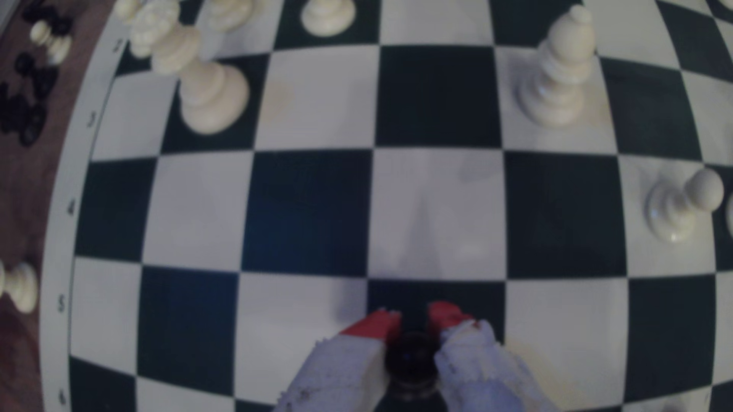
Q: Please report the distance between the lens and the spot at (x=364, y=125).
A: Roughly 139 millimetres from the viewpoint.
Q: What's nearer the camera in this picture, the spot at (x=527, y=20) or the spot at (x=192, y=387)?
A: Should be the spot at (x=192, y=387).
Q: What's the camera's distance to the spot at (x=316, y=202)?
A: Depth: 133 millimetres.
